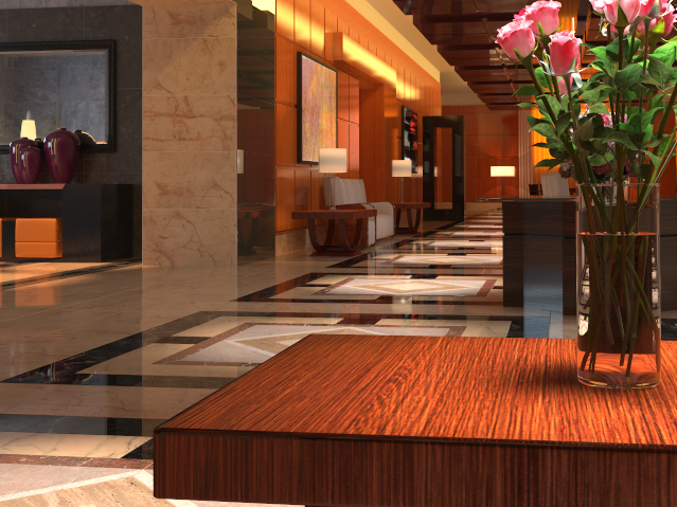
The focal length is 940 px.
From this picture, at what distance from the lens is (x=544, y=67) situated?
1.38 m

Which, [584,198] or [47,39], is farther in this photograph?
[47,39]

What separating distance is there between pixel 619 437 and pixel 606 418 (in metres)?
0.09

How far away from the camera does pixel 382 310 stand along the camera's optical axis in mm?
6259

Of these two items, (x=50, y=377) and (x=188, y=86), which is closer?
(x=50, y=377)

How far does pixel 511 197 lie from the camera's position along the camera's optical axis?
6.11 meters

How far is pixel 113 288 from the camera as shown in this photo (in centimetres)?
787

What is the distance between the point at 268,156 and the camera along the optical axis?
1084cm

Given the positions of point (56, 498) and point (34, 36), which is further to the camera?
point (34, 36)

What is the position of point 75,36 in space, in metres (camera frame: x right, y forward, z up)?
(-3.12, 11.27, 2.59)

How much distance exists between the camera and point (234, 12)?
9.71 metres

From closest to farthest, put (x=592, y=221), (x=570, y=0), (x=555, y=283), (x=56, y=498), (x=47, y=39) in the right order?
(x=592, y=221) < (x=56, y=498) < (x=555, y=283) < (x=47, y=39) < (x=570, y=0)

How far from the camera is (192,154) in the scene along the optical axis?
992cm

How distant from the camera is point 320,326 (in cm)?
560

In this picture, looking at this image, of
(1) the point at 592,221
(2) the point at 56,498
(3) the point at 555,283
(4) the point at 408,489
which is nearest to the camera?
(4) the point at 408,489

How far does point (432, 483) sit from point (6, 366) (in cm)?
381

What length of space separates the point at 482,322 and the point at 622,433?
4.61 m

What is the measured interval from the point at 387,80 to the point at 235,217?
336 inches

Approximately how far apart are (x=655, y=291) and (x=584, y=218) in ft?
0.46

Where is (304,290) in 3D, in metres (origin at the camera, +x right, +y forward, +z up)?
(-0.26, 7.53, -0.29)

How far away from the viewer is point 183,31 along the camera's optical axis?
9.86 m

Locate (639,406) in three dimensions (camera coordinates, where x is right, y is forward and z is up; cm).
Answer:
(39, 120, -20)

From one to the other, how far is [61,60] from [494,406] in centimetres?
1095
